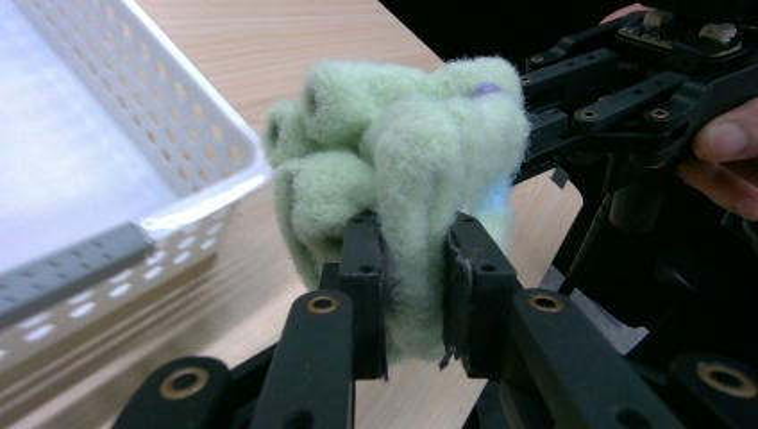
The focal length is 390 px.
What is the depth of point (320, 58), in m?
0.41
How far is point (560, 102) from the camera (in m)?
0.18
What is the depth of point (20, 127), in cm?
21.3
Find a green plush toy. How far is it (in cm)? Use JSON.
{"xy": [399, 140], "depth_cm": 8.6}
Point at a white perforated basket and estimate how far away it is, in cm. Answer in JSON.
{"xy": [129, 147], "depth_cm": 23.6}
